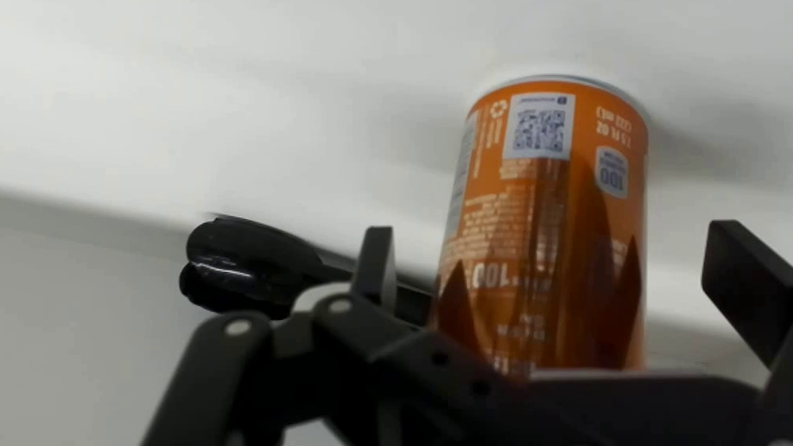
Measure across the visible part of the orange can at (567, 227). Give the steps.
Real span ≈ 5.4 cm
Edge pixels: (447, 222), (644, 231)
Apparent span = sqrt((644 - 447)^2 + (231 - 222)^2) = 197 px
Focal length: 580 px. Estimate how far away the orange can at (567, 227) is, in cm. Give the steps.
Depth = focal length * real span / apparent span = 580 * 5.4 / 197 = 15.9 cm
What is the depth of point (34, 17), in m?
0.184
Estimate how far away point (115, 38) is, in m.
0.187
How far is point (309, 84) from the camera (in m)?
0.191
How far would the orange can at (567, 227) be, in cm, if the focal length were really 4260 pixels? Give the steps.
Depth = focal length * real span / apparent span = 4260 * 5.4 / 197 = 116.8 cm
